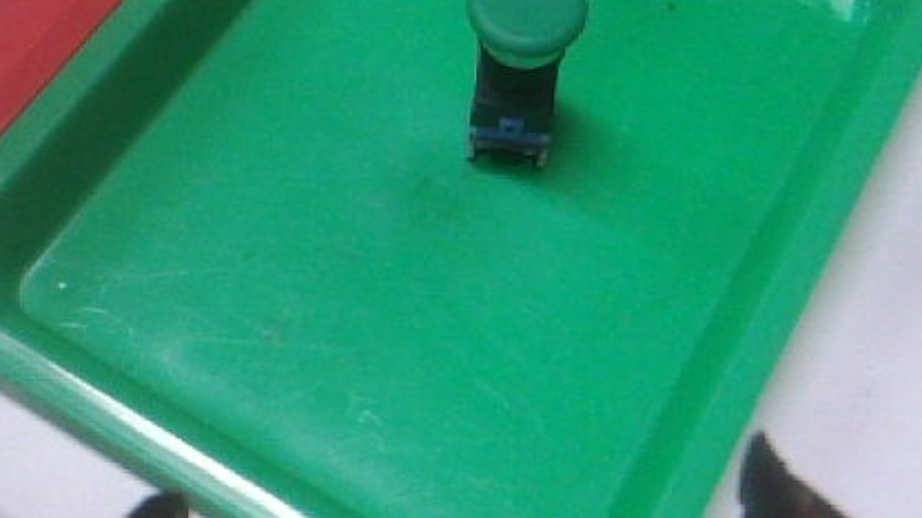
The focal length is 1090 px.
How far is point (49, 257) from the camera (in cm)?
38.1
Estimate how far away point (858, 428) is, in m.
0.368
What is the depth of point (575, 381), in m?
0.371
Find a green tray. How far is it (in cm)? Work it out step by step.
Pixel: (455, 381)
Edges: (122, 4), (786, 336)
Span in pixels = √((786 − 122)² + (336 − 4)²) = 742 px
Real span ≈ 25.8 cm
Distance = focal length × real span ÷ span in pixels = 1090 × 25.8 ÷ 742 = 37.9 cm
